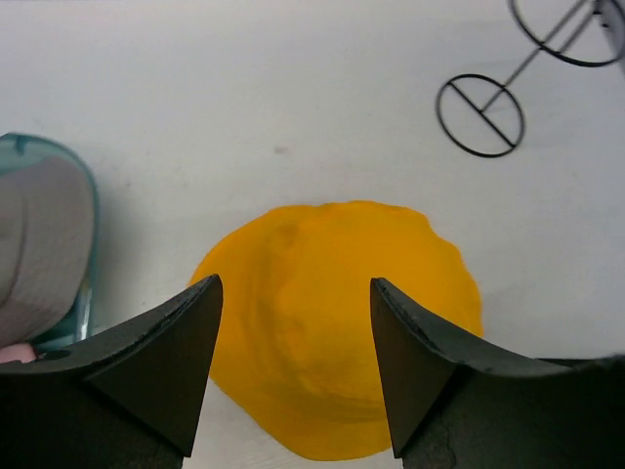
Q: How far does the tray at column 95, row 225 lie from the point of view of this shot? Report lengths in centimetres.
A: About 35 cm from the camera.
Q: Depth reading at point column 46, row 271? Report lengths in centimetres.
A: Looks like 32 cm.
Q: Tell me: point column 589, row 234 or point column 269, row 355, which is nearer the camera?
A: Point column 269, row 355.
Q: How much distance separates the camera from point column 510, row 36? Report lengths in centimetres.
A: It's about 64 cm away.
Q: camera to point column 421, row 130 distance pls
Report lengths in centimetres.
A: 55 cm from the camera.
Q: Tell me the distance between point column 46, row 271 and the tray at column 95, row 225. Report lengths in centimetres.
A: It comes to 5 cm.
Q: Could you tell me how far apart point column 269, row 355 and point column 510, row 36 really are? Report lengths in centimetres.
A: About 67 cm, straight-line.
